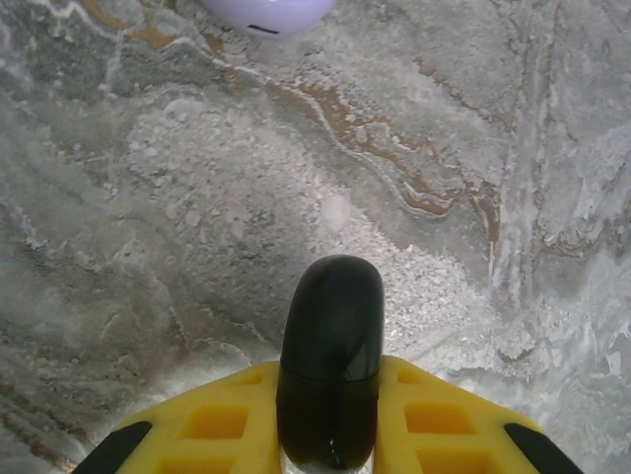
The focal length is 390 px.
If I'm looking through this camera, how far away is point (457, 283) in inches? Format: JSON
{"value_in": 6.9}
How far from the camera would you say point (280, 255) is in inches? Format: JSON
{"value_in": 4.7}
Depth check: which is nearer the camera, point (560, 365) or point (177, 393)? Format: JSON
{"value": "point (177, 393)"}
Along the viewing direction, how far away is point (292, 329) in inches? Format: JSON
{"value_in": 2.9}
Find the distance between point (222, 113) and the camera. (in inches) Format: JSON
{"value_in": 4.2}
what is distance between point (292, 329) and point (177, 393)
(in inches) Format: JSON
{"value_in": 2.0}
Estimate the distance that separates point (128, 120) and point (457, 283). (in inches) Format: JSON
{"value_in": 5.7}
